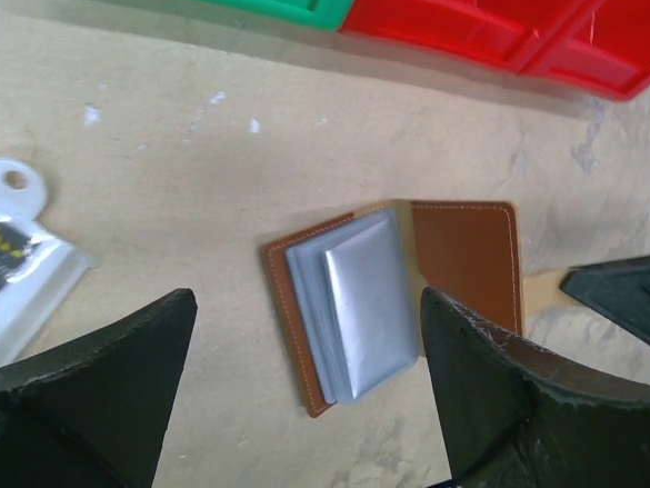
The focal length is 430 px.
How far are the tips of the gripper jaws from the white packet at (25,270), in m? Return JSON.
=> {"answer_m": 0.117}
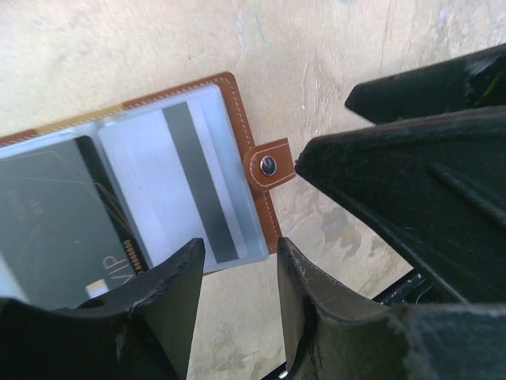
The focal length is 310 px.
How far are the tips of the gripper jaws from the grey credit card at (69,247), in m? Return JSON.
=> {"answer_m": 0.084}
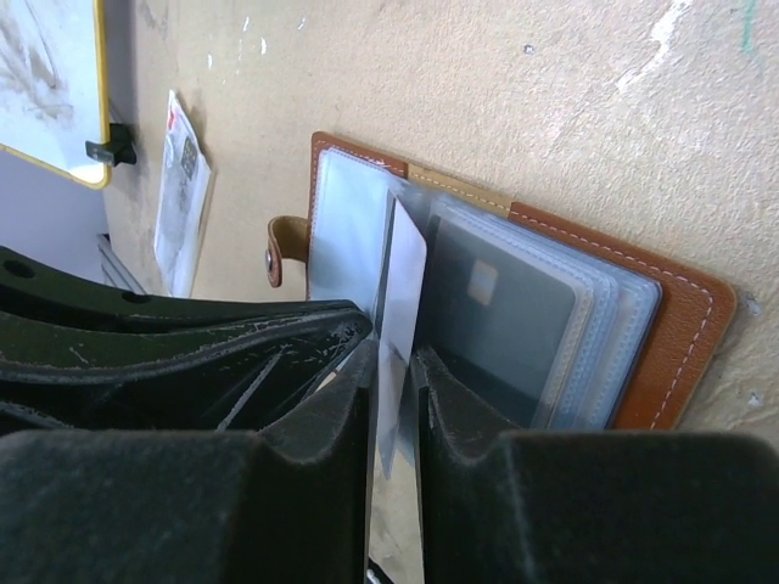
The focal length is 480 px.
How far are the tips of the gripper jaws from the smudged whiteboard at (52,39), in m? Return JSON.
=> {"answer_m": 0.430}
